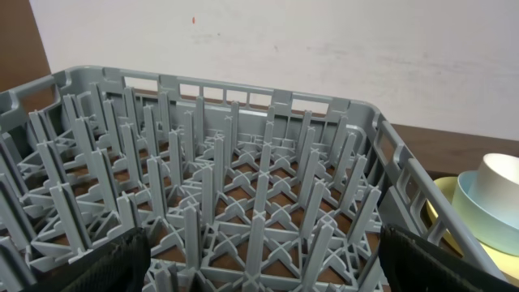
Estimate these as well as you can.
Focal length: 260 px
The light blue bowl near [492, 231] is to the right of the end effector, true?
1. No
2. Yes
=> 2
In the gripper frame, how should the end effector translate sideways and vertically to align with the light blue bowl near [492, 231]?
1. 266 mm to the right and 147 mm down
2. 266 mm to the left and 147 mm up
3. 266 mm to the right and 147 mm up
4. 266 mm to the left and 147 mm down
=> 1
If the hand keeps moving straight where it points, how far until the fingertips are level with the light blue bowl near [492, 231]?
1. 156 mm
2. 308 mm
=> 1
